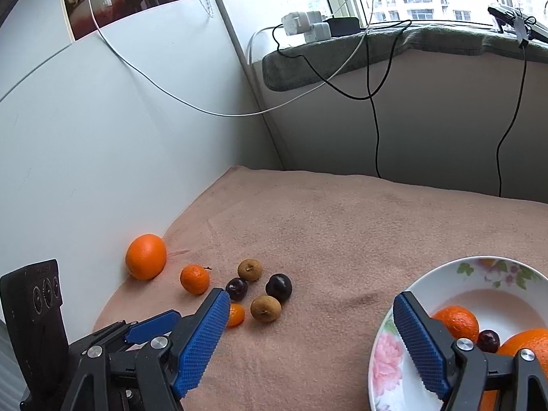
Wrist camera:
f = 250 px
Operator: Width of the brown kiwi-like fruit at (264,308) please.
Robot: Roughly 28 millimetres.
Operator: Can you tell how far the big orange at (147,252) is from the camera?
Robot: Roughly 306 millimetres.
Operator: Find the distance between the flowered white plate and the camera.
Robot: Roughly 147 millimetres.
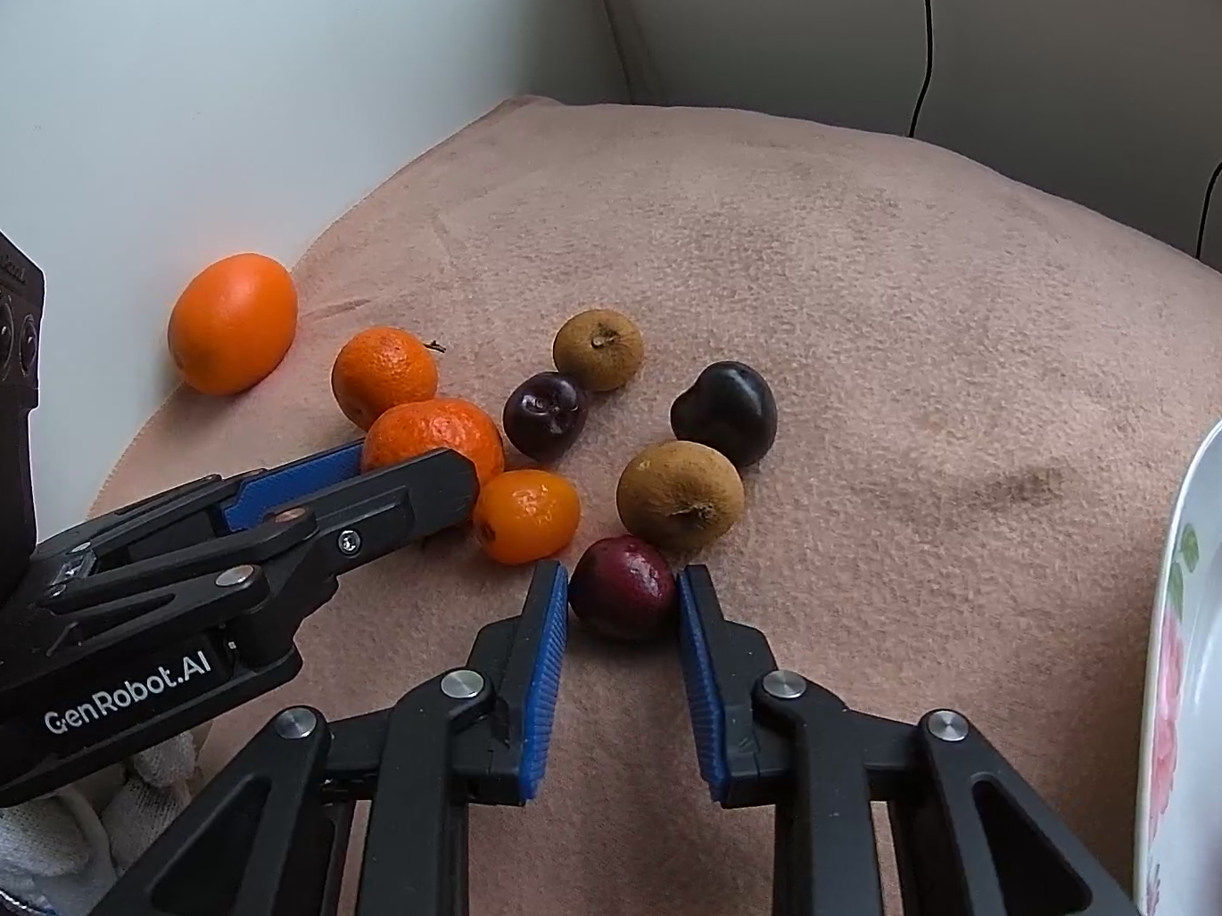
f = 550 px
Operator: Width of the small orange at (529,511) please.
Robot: Roughly 27 millimetres.
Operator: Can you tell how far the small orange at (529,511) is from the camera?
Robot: Roughly 131 millimetres.
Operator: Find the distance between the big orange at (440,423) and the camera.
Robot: Roughly 140 millimetres.
